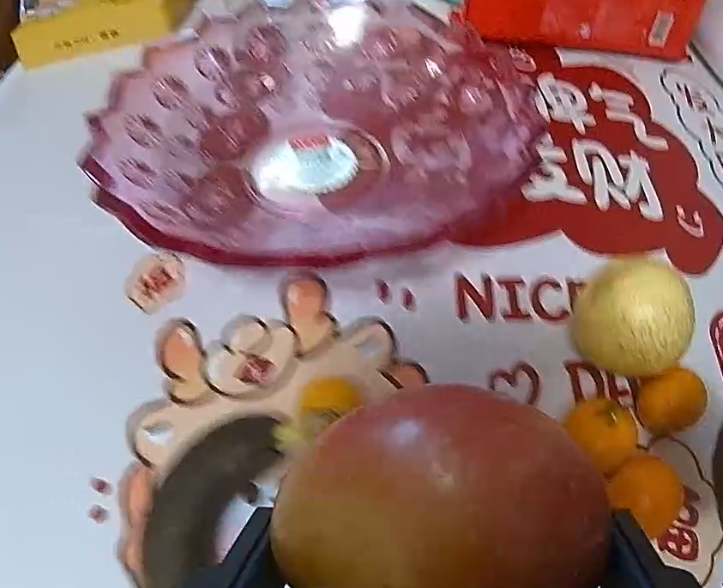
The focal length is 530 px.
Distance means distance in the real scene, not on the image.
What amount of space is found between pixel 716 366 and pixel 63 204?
459 millimetres

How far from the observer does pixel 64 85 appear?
1.393ft

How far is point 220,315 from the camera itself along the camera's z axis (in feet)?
0.942

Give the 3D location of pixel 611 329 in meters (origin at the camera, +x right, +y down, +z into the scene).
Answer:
(0.120, 0.014, 0.233)

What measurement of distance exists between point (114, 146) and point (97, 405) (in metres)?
0.148

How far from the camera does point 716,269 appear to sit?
32.6 cm

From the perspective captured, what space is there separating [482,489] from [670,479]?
184 mm

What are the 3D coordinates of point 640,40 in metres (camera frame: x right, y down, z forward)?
(0.284, -0.289, 0.468)

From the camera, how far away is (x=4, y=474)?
0.760 ft

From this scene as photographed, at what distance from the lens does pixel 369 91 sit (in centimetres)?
37.9

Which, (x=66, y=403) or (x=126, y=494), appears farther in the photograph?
(x=66, y=403)

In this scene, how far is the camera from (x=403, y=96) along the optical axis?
1.213ft

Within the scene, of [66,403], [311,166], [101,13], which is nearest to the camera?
[66,403]

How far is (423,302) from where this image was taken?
29.5 centimetres

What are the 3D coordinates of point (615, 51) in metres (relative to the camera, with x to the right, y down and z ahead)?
(0.259, -0.275, 0.482)

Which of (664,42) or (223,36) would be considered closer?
(223,36)

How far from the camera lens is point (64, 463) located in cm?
23.7

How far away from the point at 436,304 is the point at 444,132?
128mm

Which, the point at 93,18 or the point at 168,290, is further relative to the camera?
the point at 93,18

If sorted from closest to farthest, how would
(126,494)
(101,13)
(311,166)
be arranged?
1. (126,494)
2. (311,166)
3. (101,13)

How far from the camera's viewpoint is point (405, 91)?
0.369m

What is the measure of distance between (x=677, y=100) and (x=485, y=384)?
408 mm

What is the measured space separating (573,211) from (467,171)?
91 mm
